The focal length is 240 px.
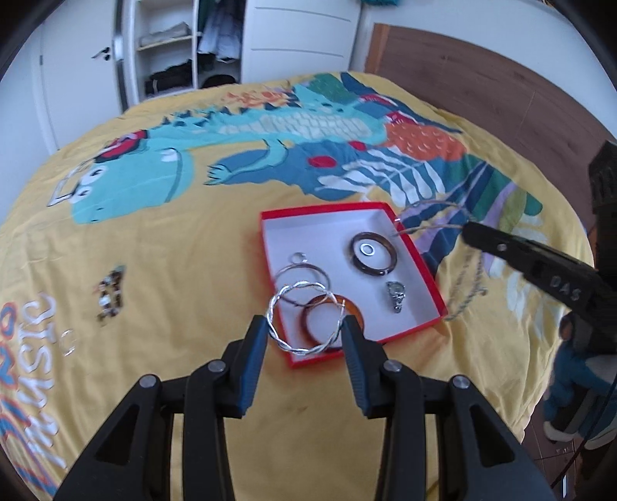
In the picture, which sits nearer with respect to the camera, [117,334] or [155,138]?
[117,334]

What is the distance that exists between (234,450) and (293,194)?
0.378 m

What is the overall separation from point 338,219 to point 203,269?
21.4 centimetres

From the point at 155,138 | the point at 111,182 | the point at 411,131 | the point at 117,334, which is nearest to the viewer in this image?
the point at 117,334

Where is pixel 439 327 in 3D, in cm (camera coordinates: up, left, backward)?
(-9.1, -18.2, -27.4)

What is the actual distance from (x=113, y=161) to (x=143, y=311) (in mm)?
493

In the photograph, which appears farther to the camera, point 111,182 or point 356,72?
point 356,72

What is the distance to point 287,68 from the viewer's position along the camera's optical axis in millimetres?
1118

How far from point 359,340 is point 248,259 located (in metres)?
0.240

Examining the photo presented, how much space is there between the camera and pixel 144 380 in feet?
0.205

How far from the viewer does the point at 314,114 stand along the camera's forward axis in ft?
2.170

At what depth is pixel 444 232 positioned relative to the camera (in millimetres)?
367

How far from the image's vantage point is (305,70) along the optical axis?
116.8 cm

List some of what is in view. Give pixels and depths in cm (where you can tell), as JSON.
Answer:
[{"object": "wooden headboard", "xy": [482, 85]}, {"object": "orange bangle", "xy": [349, 308]}, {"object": "twisted silver hoop", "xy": [305, 318]}, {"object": "thin silver ring hoop", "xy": [297, 272]}, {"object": "small charm", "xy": [396, 295], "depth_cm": 29.3}, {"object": "dark bangle", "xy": [373, 253]}]

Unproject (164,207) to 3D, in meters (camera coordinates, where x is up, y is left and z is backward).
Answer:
(0.091, 0.245, -0.351)

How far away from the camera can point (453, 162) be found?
1.587 feet

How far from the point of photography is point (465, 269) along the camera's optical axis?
13.14 inches

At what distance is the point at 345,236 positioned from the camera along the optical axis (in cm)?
35.6
